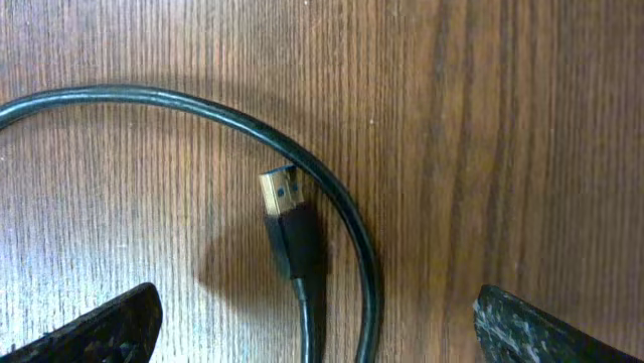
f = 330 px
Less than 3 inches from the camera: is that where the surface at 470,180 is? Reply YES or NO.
NO
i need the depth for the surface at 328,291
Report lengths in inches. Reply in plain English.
The range from the camera to the surface at 328,291 is 4.3 inches.
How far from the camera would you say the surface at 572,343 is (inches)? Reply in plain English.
Seen from the camera, the surface at 572,343 lies at a depth of 2.4 inches.
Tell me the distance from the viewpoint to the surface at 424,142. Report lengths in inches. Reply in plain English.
The surface at 424,142 has a depth from the camera of 4.2 inches.
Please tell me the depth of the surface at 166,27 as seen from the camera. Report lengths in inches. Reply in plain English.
The camera depth at the surface at 166,27 is 4.2 inches.
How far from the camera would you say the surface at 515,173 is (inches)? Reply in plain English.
In this image, the depth of the surface at 515,173 is roughly 4.1 inches.
